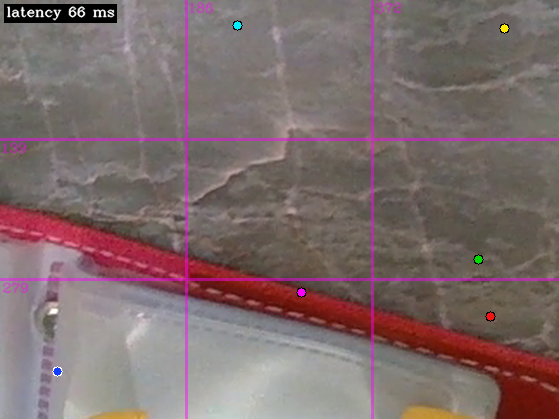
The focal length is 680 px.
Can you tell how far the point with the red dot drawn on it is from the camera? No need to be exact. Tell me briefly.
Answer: Depth: 91 mm.
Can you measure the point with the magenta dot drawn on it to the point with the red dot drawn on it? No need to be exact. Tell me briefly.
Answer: Around 26 mm, point to point.
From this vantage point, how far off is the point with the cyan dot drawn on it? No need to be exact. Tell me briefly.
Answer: About 89 mm from the camera.
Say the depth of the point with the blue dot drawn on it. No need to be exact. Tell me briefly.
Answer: 108 mm, roughly.
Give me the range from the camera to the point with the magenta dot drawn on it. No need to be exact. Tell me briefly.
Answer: About 96 mm from the camera.
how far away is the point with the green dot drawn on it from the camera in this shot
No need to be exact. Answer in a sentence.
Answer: The camera is 89 mm from the point with the green dot drawn on it.
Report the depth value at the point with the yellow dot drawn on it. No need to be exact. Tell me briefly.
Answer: Estimated at 80 mm.
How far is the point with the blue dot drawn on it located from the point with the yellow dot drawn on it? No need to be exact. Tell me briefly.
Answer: Straight line: 83 mm.
